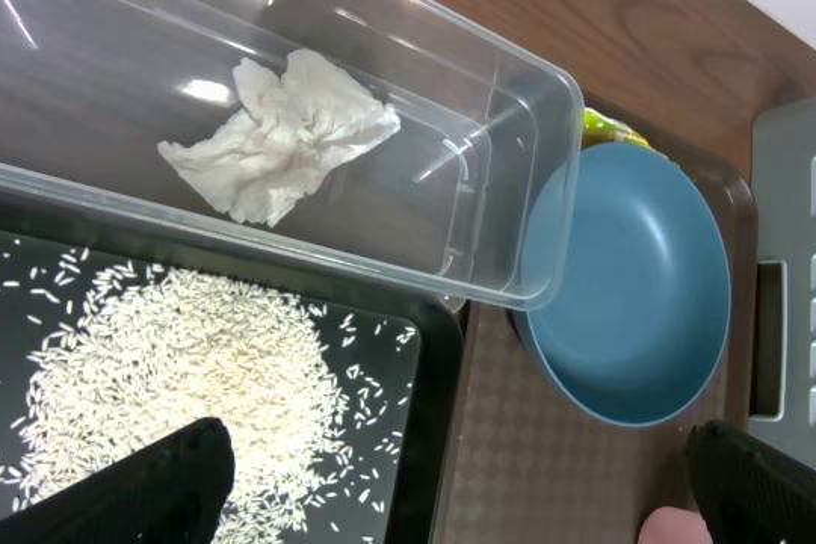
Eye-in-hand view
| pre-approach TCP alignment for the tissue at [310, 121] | left by 82 mm, up by 28 mm |
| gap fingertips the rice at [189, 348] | 217 mm |
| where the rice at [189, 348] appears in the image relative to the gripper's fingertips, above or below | above |
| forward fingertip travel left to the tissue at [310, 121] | 210 mm |
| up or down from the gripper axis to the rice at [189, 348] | down |
